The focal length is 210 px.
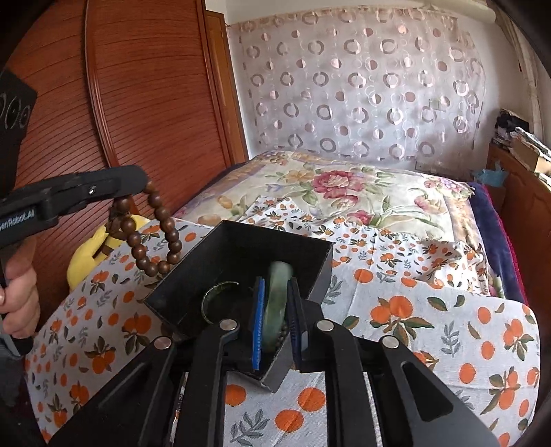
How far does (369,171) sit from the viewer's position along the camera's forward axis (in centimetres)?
104.3

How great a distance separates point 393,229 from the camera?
2.161 ft

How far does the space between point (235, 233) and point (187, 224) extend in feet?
0.559

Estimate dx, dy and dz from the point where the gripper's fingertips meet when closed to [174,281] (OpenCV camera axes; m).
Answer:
(-0.097, 0.011, 0.054)

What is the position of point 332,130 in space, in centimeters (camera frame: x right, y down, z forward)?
(53.2, -93.4, 173.7)

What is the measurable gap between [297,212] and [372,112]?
1.365m

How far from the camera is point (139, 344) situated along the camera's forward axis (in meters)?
0.175

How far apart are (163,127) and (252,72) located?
1.419 m

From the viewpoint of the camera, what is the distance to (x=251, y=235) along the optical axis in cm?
21.9

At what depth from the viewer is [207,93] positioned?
0.981m

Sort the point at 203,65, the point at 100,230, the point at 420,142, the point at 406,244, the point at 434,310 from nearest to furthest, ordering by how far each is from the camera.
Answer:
the point at 434,310 < the point at 100,230 < the point at 406,244 < the point at 203,65 < the point at 420,142

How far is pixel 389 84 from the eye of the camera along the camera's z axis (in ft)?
4.045

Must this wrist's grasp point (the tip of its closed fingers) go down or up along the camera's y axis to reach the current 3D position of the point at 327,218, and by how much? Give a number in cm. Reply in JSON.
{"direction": "up", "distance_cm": 8.6}

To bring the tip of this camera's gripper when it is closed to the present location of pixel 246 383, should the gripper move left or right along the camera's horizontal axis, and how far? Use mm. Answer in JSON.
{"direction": "left", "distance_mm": 25}

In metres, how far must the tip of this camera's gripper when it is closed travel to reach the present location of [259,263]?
0.103

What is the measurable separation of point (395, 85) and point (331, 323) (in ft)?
6.347

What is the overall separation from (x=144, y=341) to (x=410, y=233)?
2.521 ft

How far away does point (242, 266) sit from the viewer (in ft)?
0.796

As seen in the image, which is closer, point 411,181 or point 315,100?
point 411,181

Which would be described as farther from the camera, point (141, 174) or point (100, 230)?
point (100, 230)

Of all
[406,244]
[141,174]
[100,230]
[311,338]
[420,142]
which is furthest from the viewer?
[420,142]

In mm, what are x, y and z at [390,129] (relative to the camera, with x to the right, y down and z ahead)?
(1002, -887, 1473)

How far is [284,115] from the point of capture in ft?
6.064

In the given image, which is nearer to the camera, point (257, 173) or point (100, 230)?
point (100, 230)

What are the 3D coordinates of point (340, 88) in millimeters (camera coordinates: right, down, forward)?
(565, -1239, 1456)

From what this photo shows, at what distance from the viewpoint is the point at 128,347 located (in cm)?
17.0

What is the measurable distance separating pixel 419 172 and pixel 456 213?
3.676 feet
